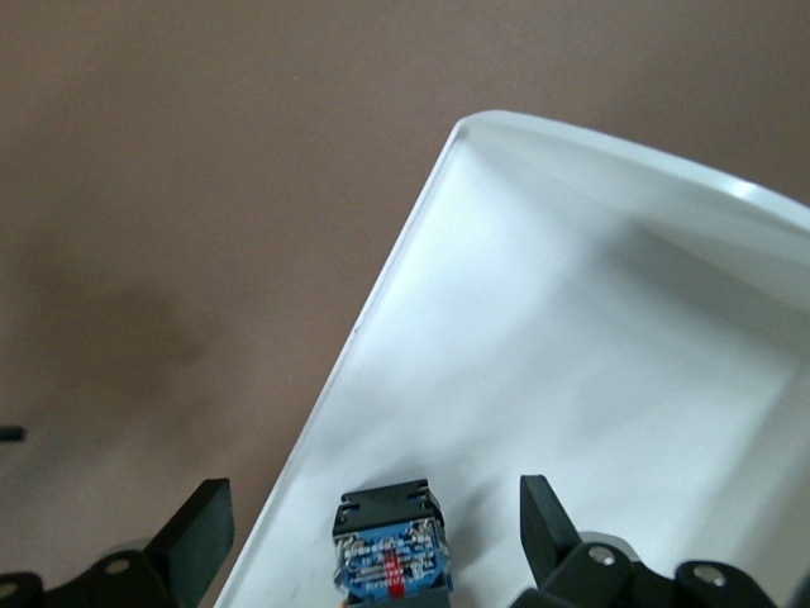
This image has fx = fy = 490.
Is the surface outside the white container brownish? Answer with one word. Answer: Yes
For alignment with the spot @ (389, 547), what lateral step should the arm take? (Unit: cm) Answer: right by 0.4 cm
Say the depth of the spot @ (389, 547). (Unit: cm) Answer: 17.1 cm
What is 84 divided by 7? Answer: It's 12.
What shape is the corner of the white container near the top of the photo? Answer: It is a rounded corner.
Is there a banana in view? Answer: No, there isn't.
